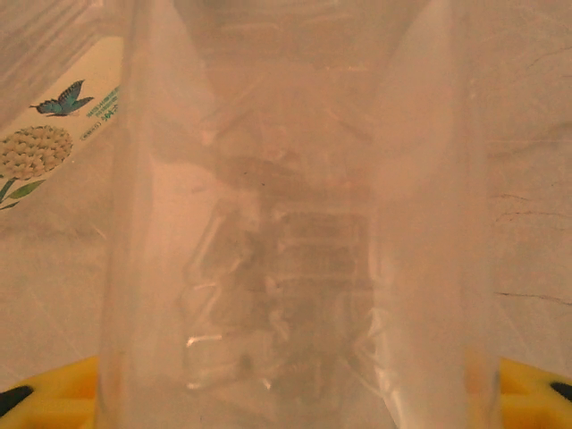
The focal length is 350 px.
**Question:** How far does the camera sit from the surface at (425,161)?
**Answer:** 132 millimetres

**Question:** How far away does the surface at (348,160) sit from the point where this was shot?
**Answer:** 133 millimetres

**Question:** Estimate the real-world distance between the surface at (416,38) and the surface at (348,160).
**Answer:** 55 millimetres

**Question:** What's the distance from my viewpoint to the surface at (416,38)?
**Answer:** 136 millimetres

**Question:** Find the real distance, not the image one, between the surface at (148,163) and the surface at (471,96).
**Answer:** 126 millimetres

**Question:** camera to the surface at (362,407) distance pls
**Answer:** 124 millimetres

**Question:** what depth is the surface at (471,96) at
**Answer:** 134 millimetres

